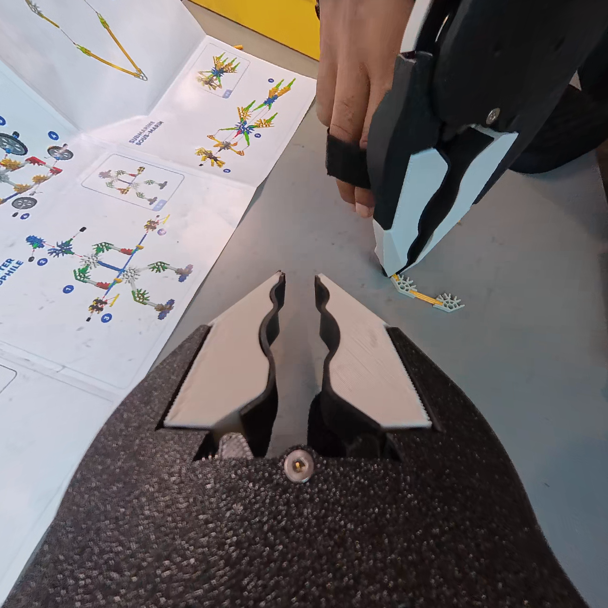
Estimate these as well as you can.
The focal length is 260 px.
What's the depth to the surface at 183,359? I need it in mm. Somewhere near 82 millimetres.
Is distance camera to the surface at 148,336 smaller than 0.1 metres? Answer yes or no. No
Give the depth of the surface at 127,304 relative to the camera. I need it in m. Its depth is about 0.179 metres.
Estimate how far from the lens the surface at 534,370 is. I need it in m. Approximately 0.181 metres.
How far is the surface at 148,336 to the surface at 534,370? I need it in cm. Straight line: 26.8 centimetres.
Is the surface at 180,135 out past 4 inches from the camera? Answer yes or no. Yes
